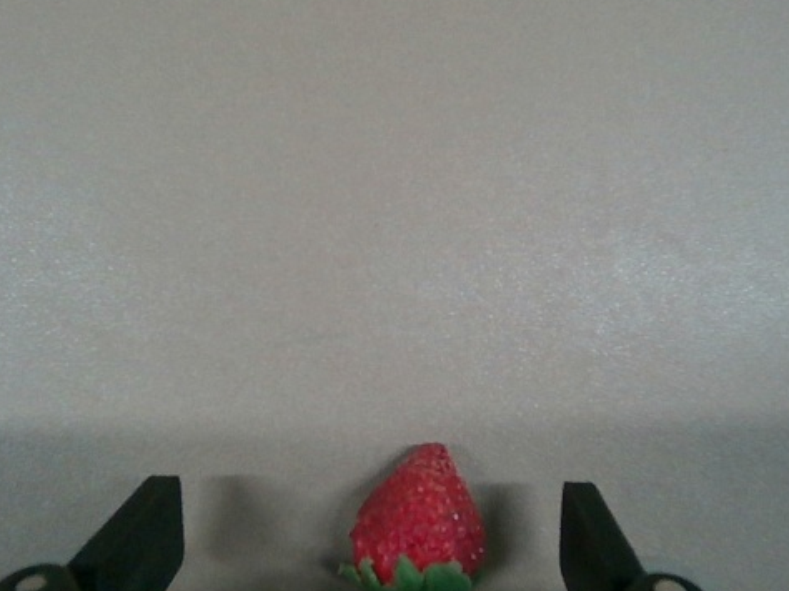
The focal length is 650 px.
How far must I translate sideways so my jaws align with the strawberry? Answer in a sentence.
I need to move sideways to line up with the strawberry, and the move is 11 mm right.
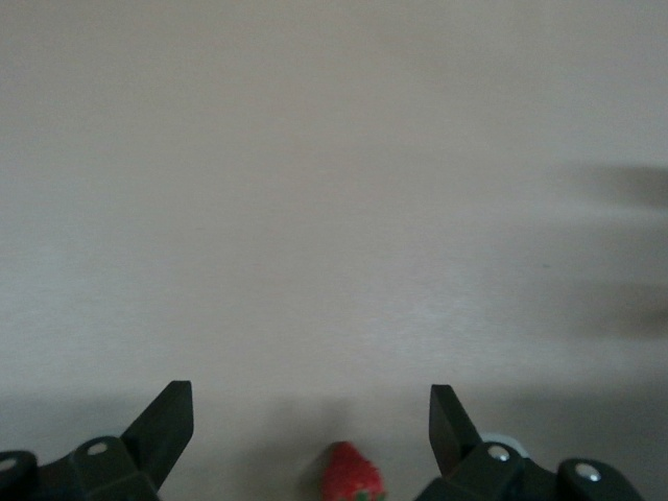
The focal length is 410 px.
How far must I translate sideways so my jaws align with the red strawberry? Answer in a sentence.
I need to move sideways to line up with the red strawberry, and the move is 17 mm right.
